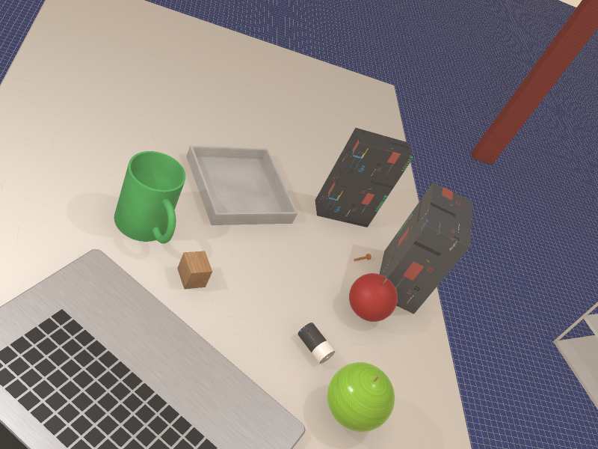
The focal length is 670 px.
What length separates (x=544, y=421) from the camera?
2.21m

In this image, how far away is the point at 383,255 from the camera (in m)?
1.08

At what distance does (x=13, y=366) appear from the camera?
2.349 ft

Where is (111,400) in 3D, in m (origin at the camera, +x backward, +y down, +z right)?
(-0.731, 0.193, -0.206)

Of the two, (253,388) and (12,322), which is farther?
(253,388)

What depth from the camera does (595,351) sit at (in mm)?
2538

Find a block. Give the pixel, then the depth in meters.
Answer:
(194, 269), 0.872 meters

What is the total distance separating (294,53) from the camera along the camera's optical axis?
1.43m

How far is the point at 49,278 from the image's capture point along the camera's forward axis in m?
0.81

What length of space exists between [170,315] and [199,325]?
43mm

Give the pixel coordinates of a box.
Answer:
(362, 177)

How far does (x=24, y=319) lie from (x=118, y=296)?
0.372 ft

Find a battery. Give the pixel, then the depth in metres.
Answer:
(316, 343), 0.881 metres

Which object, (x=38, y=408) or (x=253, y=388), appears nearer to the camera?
(x=38, y=408)

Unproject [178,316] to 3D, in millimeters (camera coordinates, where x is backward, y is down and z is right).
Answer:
(-842, 117, -153)

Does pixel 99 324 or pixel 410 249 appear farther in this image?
pixel 410 249

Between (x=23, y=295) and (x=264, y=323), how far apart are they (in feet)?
1.00

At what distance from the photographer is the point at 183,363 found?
31.42 inches

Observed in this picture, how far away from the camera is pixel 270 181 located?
110.3cm

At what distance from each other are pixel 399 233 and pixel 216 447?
18.08 inches
